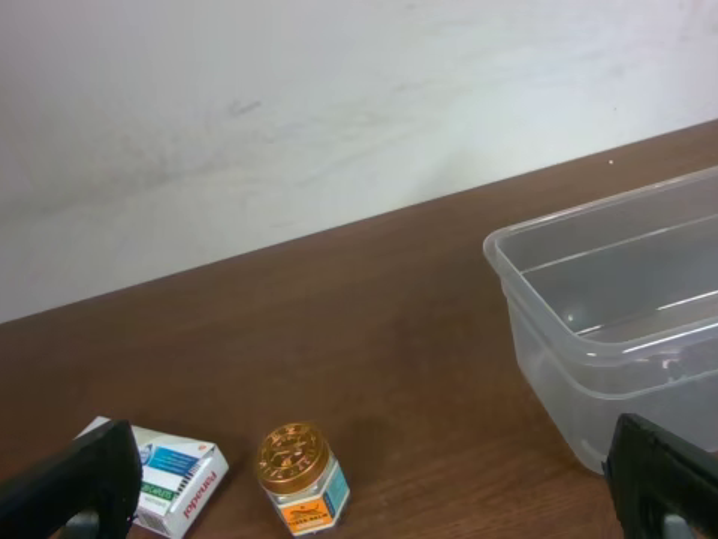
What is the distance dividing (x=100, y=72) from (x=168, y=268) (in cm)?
23.6

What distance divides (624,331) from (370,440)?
0.646 feet

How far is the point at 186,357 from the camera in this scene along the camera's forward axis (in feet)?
1.526

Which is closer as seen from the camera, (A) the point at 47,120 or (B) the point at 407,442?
(B) the point at 407,442

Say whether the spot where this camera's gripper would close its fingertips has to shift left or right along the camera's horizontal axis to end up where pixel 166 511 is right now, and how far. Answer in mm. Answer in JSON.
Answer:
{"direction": "left", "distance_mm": 114}

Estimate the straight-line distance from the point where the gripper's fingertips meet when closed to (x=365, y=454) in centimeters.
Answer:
23.7

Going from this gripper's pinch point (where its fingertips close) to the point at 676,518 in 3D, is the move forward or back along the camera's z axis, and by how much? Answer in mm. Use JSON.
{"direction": "back", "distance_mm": 19}

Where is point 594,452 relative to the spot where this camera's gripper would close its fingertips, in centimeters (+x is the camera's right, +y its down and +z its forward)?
(12.3, 6.4, 15.8)

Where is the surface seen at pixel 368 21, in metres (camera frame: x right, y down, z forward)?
(0.011, -0.273, 0.533)

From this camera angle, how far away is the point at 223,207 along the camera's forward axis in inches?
23.81

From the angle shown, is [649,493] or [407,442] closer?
[649,493]

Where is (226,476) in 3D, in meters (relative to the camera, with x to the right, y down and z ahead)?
(-0.089, 0.139, 0.329)

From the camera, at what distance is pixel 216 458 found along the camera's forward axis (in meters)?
0.313

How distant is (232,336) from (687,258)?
1.274 ft

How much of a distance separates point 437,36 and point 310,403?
1.402 feet

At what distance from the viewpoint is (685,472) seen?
2.77 inches

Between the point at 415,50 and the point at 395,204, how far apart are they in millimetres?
185

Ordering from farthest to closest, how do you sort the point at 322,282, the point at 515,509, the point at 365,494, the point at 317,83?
the point at 317,83
the point at 322,282
the point at 365,494
the point at 515,509

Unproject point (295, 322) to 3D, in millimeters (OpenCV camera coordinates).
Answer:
(-60, 51, 468)

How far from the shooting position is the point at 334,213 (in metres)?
0.626

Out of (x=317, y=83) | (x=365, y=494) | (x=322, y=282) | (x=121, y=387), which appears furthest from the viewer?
(x=317, y=83)

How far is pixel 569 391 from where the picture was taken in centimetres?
24.1

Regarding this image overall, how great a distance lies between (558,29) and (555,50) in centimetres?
2.3

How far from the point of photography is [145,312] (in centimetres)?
56.5

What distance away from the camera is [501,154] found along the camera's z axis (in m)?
0.621

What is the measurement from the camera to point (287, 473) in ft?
0.832
